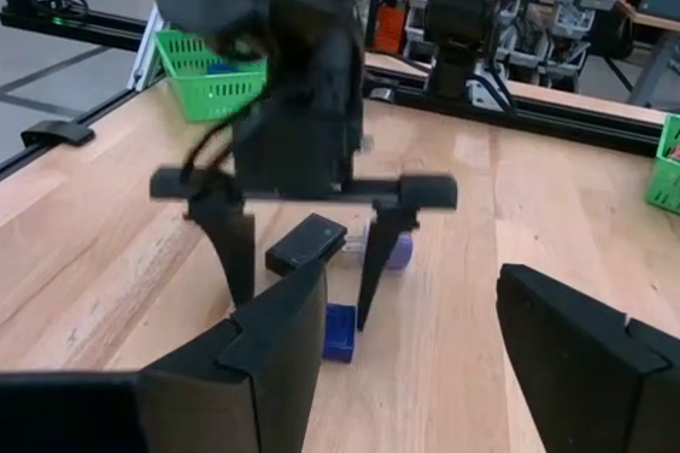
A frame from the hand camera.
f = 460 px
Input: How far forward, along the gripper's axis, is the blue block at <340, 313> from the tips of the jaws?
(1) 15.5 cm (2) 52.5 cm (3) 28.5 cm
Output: (1) 15.5 cm
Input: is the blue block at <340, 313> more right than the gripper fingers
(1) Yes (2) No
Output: (2) No
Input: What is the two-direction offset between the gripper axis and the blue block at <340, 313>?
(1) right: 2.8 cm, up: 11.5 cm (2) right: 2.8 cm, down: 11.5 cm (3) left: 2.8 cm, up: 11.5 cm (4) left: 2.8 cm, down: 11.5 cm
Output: (4) left: 2.8 cm, down: 11.5 cm
